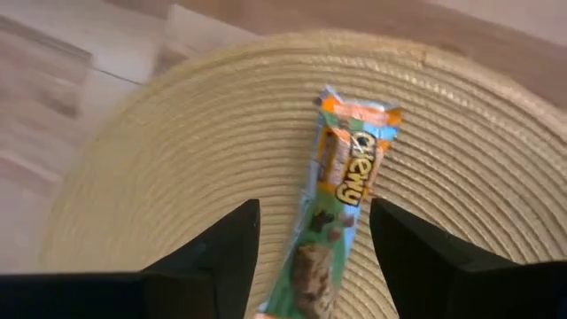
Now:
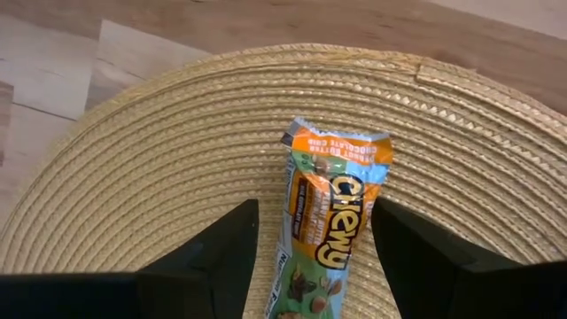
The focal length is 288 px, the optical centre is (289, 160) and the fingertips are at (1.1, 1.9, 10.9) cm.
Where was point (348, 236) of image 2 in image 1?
[362, 178]
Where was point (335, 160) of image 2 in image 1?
[355, 121]
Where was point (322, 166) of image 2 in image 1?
[346, 123]
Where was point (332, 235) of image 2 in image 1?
[350, 176]
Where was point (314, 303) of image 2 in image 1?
[331, 233]
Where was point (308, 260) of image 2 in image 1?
[329, 196]
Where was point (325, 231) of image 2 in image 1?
[344, 173]
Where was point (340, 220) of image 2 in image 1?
[357, 166]
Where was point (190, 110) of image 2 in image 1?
[239, 80]
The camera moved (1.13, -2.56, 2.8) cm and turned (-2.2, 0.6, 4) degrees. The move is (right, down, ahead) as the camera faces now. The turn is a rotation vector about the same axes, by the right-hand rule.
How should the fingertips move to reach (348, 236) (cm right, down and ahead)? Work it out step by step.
Same point in image 1: (362, 178)
Lens distortion: small
With the camera's turn undone = (362, 178) rotated by (2.2, -0.6, -4) degrees = (359, 162)
Disparity in y = 162 − 236 = -74 px
Pixels from centre = 162 − 160 = 2 px
Depth = (focal length × move down − pixels from centre × move ahead) ÷ disparity = (288 × (-2.56) − 2 × 2.8) ÷ (-74) = (-737.28 − 5.6) ÷ (-74) = -742.88 ÷ (-74) = 10.0 cm
Right of the camera = (x − centre x) × depth ÷ focal length = (348 − 289) × 10.0 ÷ 288 = 2.0 cm
Down from the camera = (y − centre y) × depth ÷ focal length = (236 − 160) × 10.0 ÷ 288 = 2.6 cm
Offset = (right, down, depth) − fingertips = (2.0, 2.6, 10.0) − (1.1, 1.9, 10.9) = (0.9, 0.7, -0.9) cm
Between the fingers? yes
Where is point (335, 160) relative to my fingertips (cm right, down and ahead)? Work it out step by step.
Same point in image 1: (355, 121)
Lens distortion: small
With the camera's turn undone = (355, 121) rotated by (2.2, -0.6, -4) degrees = (349, 105)
Disparity in y = 105 − 160 = -55 px
Pixels from centre = 105 − 160 = -55 px
Depth = (focal length × move down − pixels from centre × move ahead) ÷ disparity = (288 × (-2.56) − (-55) × 2.8) ÷ (-55) = (-737.28 − (-154)) ÷ (-55) = -583.28 ÷ (-55) = 10.6 cm
Right of the camera = (x − centre x) × depth ÷ focal length = (335 − 289) × 10.6 ÷ 288 = 1.7 cm
Down from the camera = (y − centre y) × depth ÷ focal length = (160 − 160) × 10.6 ÷ 288 = 0.0 cm
Offset = (right, down, depth) − fingertips = (1.7, 0.0, 10.6) − (1.1, 1.9, 10.9) = (0.6, -1.9, -0.3) cm
Between the fingers? no
